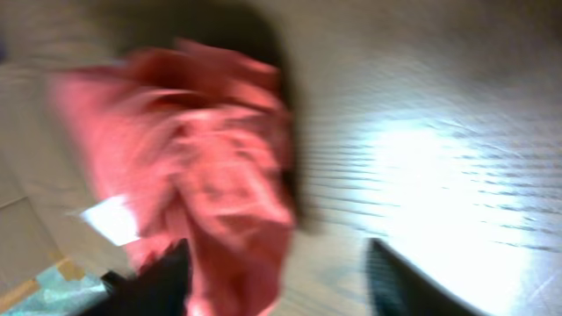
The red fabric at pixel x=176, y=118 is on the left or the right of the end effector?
left

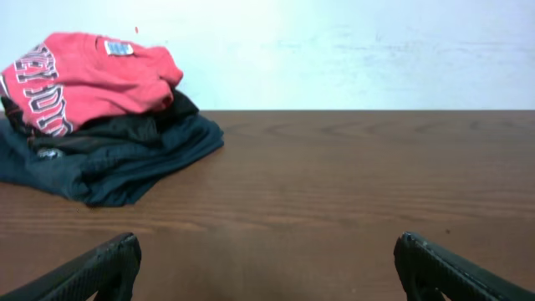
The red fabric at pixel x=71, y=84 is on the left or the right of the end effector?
left

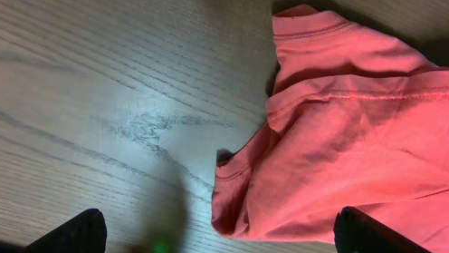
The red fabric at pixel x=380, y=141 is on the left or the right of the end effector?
right

